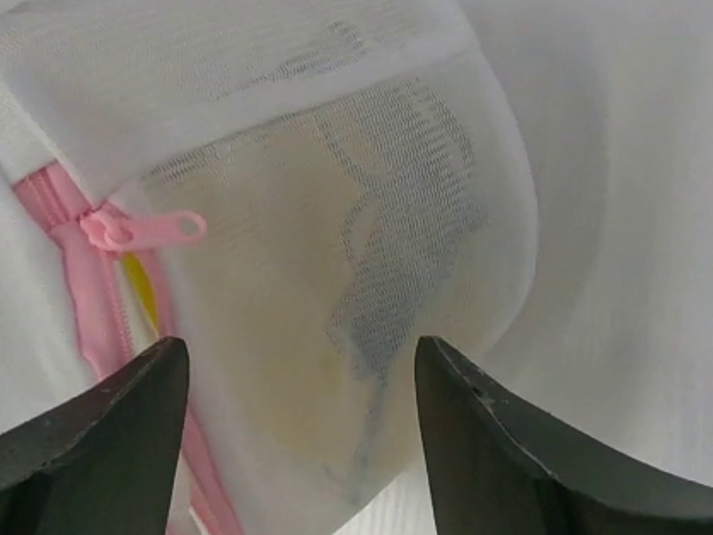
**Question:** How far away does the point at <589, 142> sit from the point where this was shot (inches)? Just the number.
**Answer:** 9.6

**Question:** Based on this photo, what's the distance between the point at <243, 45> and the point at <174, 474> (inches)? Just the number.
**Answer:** 4.0

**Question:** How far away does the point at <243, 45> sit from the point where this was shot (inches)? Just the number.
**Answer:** 6.4

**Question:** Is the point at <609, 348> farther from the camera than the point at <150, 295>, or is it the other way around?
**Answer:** point at <609, 348>

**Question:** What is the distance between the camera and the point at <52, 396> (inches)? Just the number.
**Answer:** 5.8

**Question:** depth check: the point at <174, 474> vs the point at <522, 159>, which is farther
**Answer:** point at <522, 159>

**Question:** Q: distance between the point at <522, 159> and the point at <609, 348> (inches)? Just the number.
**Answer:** 2.9

